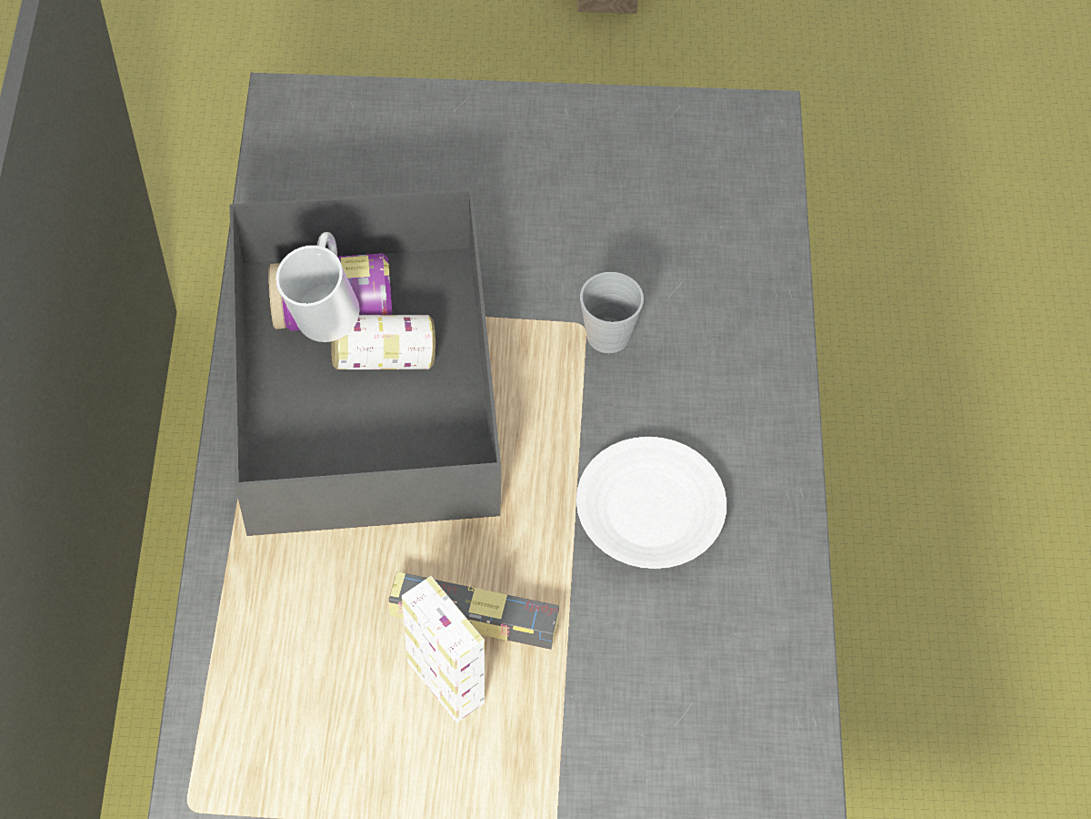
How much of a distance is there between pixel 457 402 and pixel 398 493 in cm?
19.3

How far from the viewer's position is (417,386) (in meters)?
2.341

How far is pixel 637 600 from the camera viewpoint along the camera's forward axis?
2.197 metres

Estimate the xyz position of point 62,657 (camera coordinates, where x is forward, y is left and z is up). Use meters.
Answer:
(2.416, 0.617, -0.316)

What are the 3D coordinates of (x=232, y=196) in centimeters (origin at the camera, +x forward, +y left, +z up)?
(325.6, 53.9, 36.7)

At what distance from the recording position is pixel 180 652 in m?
2.148

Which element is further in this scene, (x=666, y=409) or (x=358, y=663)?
(x=666, y=409)

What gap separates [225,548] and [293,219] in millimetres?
430

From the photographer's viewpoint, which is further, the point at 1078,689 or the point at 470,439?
the point at 1078,689

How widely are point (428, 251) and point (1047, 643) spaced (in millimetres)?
1136

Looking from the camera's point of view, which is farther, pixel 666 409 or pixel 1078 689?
pixel 1078 689

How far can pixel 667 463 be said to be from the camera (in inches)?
89.89

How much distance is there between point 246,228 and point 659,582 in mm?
684

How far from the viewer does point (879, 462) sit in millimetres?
3007

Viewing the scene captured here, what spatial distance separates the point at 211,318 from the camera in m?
3.122

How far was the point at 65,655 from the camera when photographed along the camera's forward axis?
2.430 m

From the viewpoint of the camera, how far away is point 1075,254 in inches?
127.39

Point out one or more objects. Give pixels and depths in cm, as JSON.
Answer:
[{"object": "mug", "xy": [314, 285], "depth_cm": 230.1}]
